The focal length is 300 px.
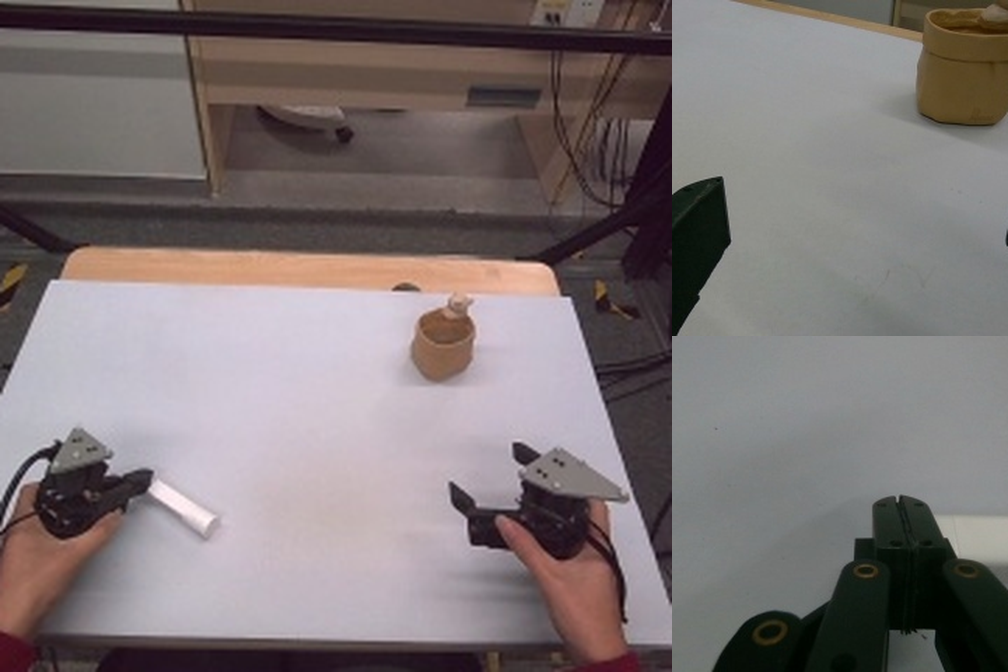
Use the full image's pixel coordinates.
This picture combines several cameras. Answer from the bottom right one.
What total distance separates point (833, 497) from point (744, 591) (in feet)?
0.169

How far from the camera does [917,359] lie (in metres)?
0.186

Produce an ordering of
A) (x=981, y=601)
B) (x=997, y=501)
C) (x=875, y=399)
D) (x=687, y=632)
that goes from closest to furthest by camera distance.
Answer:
(x=981, y=601) < (x=687, y=632) < (x=997, y=501) < (x=875, y=399)

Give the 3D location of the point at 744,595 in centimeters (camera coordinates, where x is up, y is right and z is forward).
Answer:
(-3.3, -3.4, 11.3)

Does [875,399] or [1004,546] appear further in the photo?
[875,399]

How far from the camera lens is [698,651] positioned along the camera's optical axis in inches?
4.09

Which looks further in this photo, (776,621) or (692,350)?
(692,350)

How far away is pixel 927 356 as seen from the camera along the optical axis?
0.188 m

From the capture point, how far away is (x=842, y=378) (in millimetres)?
175

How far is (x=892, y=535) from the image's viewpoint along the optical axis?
8.2 centimetres

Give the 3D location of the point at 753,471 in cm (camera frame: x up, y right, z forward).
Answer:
(1.5, -3.8, 14.1)

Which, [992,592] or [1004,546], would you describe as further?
[1004,546]

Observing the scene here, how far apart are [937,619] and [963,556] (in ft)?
0.078

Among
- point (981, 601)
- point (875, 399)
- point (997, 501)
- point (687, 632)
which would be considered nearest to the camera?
point (981, 601)

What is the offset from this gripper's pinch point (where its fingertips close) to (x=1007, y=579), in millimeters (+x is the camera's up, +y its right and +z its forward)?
(-22, 47, 3)

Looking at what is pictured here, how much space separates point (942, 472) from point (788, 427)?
0.260 feet

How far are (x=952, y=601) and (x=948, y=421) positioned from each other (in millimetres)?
120

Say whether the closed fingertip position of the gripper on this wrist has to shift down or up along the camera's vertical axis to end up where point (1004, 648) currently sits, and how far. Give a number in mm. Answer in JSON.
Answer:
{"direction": "down", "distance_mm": 17}

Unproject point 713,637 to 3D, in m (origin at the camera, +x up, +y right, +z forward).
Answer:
(-0.045, -0.042, 0.106)

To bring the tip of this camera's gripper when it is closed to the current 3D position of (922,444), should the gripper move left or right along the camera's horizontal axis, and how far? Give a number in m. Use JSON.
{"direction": "right", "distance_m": 0.022}

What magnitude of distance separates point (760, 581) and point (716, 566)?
18 mm

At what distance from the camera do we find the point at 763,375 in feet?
0.571

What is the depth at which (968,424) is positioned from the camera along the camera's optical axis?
159 mm

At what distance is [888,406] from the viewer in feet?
0.538

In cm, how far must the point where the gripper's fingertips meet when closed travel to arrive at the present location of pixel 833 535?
2.6

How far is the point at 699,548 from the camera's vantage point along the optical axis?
12.2 cm

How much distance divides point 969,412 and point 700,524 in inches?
5.74
